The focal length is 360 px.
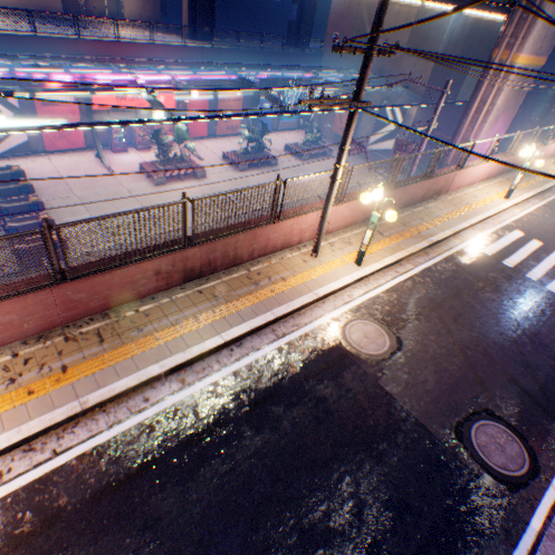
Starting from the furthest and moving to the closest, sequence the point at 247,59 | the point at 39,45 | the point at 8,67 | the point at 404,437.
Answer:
1. the point at 247,59
2. the point at 39,45
3. the point at 8,67
4. the point at 404,437

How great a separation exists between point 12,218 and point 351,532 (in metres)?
21.1

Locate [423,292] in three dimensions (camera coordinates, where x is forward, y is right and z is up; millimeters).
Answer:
(10219, 4178, -422)

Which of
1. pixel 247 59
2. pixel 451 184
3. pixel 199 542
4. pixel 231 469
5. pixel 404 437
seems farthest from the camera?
pixel 247 59

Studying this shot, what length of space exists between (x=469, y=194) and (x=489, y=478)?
13108 mm

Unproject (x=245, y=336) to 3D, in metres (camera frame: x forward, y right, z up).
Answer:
(7.81, -0.71, -1.30)

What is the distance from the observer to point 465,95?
112 ft

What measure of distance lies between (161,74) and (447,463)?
23.2m

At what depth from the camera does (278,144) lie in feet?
115

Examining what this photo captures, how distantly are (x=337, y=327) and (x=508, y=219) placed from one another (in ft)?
36.9

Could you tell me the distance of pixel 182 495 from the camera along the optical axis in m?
5.31

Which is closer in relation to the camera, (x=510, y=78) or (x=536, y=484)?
(x=536, y=484)

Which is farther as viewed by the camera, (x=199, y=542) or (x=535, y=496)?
(x=535, y=496)

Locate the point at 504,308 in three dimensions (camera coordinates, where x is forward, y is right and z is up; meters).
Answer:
(10.21, 6.46, -0.90)

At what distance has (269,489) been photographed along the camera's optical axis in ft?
18.2

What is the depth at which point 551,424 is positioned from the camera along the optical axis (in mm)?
7364

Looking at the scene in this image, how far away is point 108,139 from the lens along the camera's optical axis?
2744 centimetres

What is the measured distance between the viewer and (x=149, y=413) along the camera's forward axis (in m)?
6.18

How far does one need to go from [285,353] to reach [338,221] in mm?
5276

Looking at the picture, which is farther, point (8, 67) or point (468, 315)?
point (8, 67)

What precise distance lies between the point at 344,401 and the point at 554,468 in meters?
3.99

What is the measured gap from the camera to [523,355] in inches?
348

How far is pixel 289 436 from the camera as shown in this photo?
6.28m
